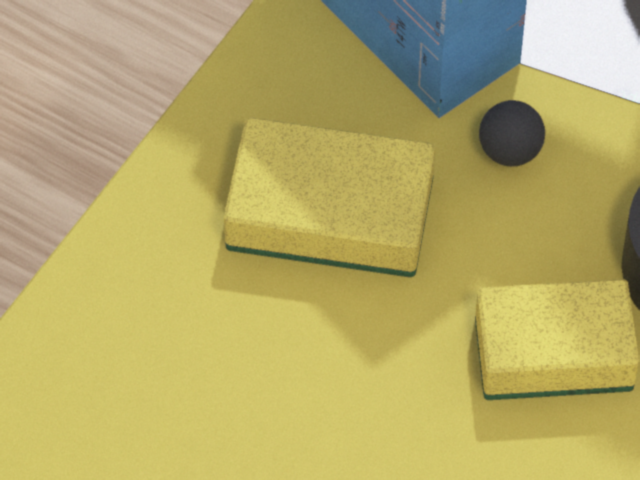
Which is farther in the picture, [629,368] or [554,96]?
[554,96]

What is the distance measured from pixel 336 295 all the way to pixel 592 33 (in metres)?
0.246

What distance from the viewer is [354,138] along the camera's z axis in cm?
179.3

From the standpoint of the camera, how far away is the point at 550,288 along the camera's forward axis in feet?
5.707

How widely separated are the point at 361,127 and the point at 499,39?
10.0cm

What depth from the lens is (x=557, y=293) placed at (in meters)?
1.738

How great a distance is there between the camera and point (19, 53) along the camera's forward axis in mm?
2688

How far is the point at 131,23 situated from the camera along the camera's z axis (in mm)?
2705

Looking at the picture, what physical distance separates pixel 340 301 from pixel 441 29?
0.169 meters

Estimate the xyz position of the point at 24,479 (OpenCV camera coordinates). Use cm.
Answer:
(-16.7, 13.5, 171.4)

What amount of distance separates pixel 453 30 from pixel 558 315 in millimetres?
180

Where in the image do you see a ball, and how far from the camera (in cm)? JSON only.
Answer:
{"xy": [512, 133], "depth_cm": 179.4}

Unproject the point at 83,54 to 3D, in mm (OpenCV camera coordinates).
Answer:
(-210, -164, 2687)

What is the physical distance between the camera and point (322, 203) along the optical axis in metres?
1.769

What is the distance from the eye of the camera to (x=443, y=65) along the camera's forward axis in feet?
5.888

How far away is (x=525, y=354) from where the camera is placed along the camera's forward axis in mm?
1717

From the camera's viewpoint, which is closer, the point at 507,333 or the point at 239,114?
the point at 507,333
